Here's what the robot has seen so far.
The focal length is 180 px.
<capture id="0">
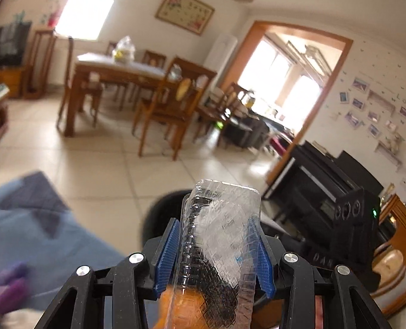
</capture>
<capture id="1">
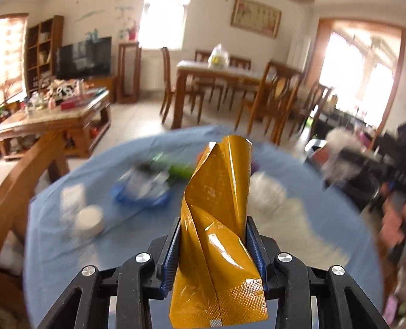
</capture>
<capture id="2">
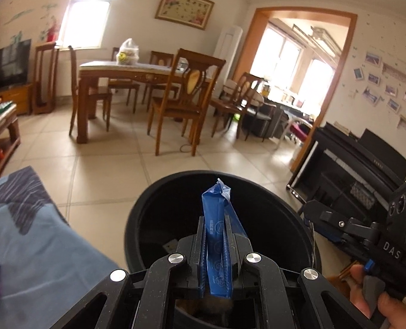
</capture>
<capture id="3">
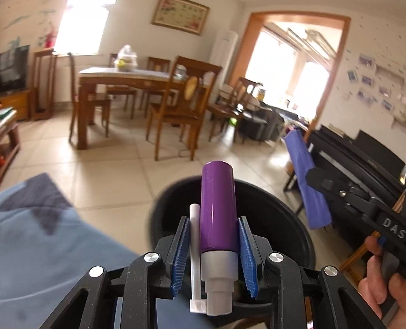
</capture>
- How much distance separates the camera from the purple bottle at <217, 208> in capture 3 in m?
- 0.11 m
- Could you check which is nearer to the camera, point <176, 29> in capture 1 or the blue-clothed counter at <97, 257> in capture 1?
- The blue-clothed counter at <97, 257> in capture 1
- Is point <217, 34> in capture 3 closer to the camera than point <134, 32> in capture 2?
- No
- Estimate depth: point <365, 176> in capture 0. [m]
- 1.25 m
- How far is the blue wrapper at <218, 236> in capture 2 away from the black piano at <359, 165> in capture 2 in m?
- 1.59 m
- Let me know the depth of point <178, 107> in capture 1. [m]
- 1.98 m
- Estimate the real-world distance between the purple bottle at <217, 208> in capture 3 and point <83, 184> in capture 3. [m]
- 1.45 m
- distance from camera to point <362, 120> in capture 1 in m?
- 2.72 m
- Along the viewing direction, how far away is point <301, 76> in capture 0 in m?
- 4.23 m
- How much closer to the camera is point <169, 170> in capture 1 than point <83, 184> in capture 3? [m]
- 0.90 m
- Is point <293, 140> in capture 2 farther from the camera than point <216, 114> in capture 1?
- Yes
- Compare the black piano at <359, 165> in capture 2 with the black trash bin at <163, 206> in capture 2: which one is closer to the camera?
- The black trash bin
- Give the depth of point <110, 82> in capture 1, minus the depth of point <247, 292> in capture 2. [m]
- 2.54 m
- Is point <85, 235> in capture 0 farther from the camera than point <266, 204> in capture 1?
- No
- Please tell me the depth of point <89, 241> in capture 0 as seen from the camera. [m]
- 0.19 m
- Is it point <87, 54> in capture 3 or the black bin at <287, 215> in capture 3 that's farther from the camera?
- Point <87, 54> in capture 3
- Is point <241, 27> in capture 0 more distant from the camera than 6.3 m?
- No
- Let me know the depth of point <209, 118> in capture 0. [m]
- 2.51 m
